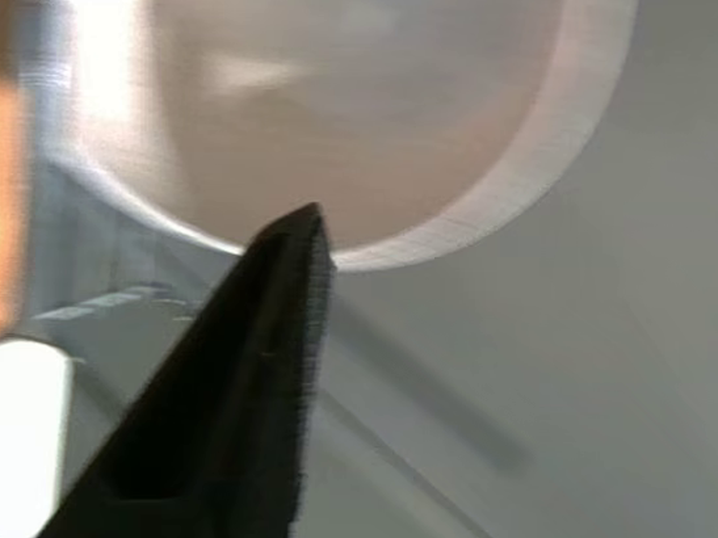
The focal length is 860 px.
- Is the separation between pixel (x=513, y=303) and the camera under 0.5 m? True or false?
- true
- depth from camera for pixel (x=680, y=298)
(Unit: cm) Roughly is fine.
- The camera is 27 cm from pixel (x=680, y=298).
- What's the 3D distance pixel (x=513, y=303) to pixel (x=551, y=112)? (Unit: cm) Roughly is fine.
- Approximately 8 cm.
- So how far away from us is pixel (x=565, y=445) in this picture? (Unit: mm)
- I'd estimate 334 mm.
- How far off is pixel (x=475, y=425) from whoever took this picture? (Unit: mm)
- Around 368 mm.
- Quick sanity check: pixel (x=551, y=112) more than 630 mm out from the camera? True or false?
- false
